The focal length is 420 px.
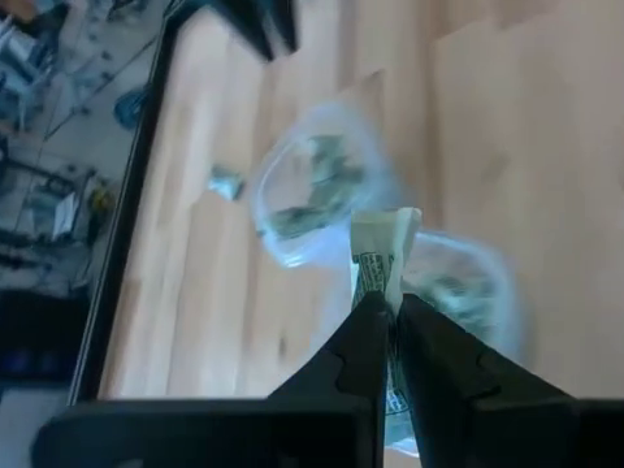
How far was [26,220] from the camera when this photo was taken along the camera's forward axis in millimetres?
3517

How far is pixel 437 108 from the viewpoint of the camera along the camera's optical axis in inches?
10.41

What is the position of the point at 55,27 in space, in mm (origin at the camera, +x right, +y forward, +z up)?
(-2352, 4129, 1902)

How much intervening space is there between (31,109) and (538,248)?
4.796 metres

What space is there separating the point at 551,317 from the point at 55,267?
3.772 m

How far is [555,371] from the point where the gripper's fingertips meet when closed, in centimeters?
11.6

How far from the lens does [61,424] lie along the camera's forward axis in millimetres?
37

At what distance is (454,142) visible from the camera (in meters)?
0.248

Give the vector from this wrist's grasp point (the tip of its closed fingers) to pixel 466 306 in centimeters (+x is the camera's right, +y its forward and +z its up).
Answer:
(4.3, 6.3, -1.0)

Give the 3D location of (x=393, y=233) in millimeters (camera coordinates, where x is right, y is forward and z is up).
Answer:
(21, 106, 0)

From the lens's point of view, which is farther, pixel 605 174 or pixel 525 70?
pixel 525 70

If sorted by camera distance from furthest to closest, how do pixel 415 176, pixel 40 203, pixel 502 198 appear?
pixel 40 203 → pixel 415 176 → pixel 502 198

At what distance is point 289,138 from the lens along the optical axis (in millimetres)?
270

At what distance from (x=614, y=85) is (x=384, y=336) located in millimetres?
198

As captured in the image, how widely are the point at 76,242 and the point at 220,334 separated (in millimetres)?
3420

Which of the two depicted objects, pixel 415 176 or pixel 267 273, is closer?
pixel 415 176

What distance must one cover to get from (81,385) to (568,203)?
48.2 centimetres

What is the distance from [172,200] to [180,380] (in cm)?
20.2

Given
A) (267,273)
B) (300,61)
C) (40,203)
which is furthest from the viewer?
(40,203)

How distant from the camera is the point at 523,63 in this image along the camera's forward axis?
0.230 m

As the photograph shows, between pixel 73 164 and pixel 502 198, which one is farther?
pixel 73 164

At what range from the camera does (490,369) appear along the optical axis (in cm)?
6.3

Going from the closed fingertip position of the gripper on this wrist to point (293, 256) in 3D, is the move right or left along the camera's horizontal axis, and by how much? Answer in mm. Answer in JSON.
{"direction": "left", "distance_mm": 31}

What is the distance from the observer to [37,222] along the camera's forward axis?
3.534 metres

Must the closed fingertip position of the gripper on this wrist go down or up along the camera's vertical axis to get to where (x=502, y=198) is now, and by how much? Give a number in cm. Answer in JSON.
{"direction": "up", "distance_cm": 3.9}

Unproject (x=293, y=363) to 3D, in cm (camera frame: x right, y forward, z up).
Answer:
(-1.2, 28.3, -8.7)

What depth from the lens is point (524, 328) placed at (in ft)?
0.618
